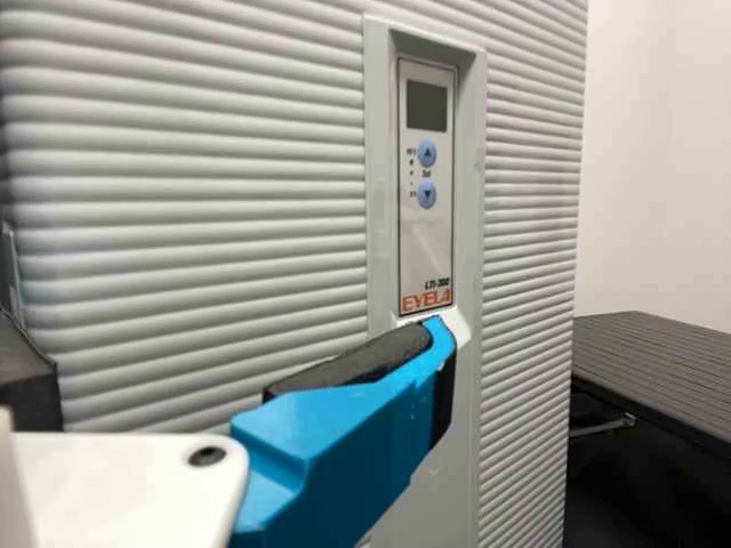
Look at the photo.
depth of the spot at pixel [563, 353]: 339 millimeters.
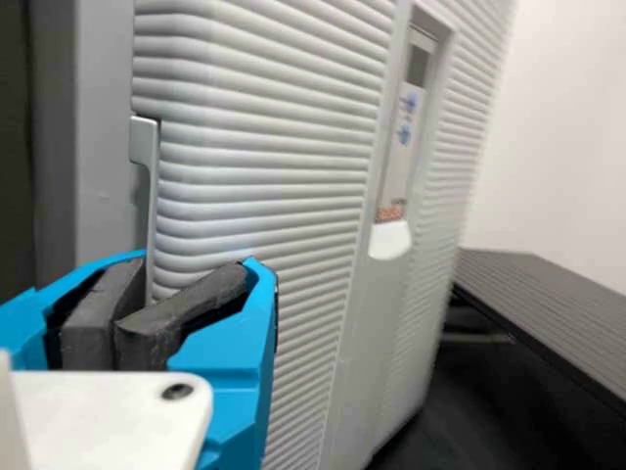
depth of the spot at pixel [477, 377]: 551 millimeters.
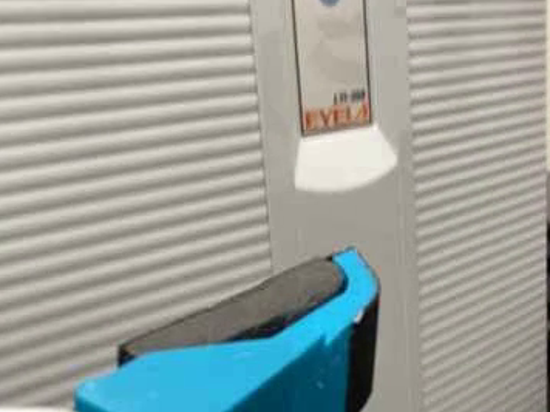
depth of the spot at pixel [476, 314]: 348 millimeters.
